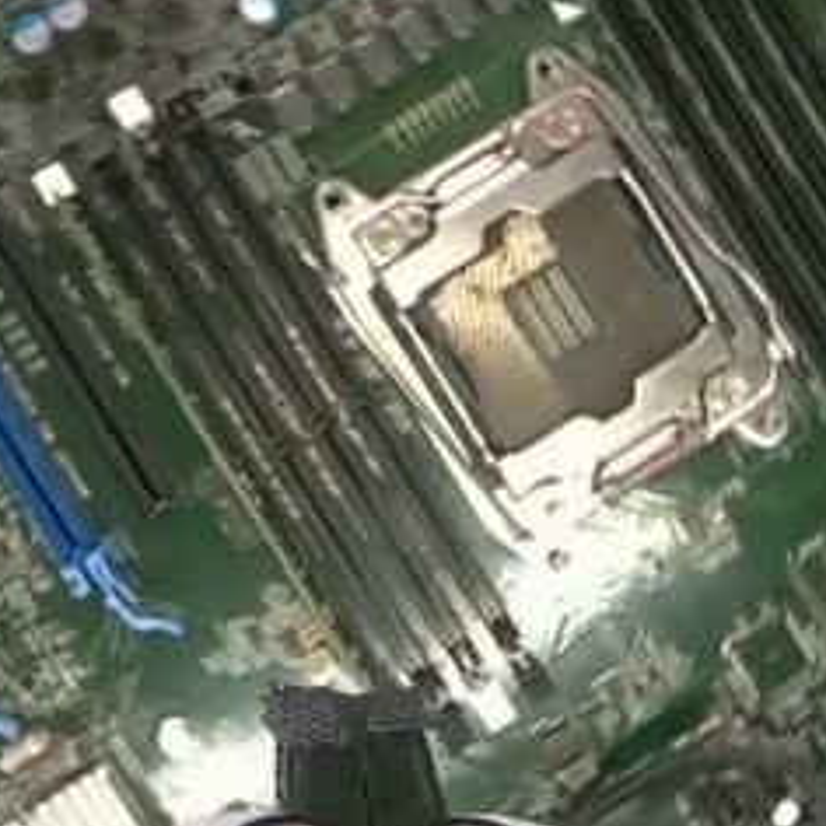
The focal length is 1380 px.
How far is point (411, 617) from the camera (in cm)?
30.5
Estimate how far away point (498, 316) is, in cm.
30.5
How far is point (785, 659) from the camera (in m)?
0.310
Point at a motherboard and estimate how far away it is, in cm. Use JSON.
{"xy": [341, 225], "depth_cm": 30.6}
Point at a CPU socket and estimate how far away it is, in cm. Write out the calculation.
Pixel: (544, 288)
Endpoints: (458, 156), (665, 467)
Size in the image = sqrt((665 - 458)^2 + (467 - 156)^2) = 374 px
Actual size ≈ 8.3 cm
Distance from the camera = focal length * actual size / size in the image = 1380 * 8.3 / 374 = 30.6 cm
